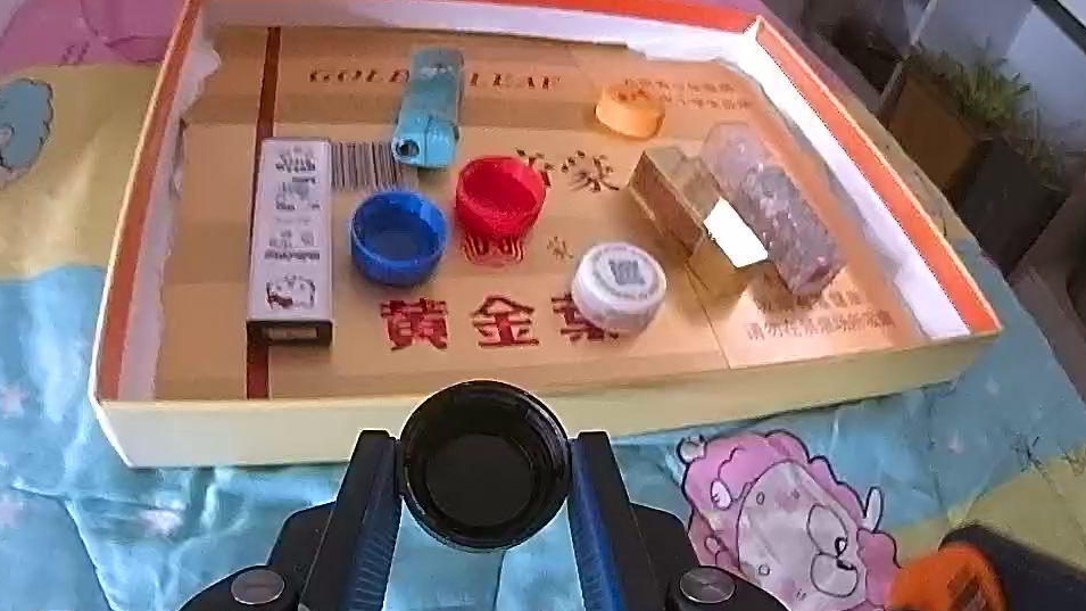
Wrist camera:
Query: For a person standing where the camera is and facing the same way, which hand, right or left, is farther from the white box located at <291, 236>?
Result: Right.
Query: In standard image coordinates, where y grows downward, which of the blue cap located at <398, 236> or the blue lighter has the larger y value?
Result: The blue cap.
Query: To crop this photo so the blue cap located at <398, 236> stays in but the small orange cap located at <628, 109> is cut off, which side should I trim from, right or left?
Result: Right.
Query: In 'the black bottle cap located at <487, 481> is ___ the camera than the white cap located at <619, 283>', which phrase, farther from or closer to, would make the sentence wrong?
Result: Farther from.
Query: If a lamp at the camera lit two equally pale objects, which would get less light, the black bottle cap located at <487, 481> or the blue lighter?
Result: The blue lighter.
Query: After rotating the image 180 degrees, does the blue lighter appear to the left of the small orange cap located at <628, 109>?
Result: No.
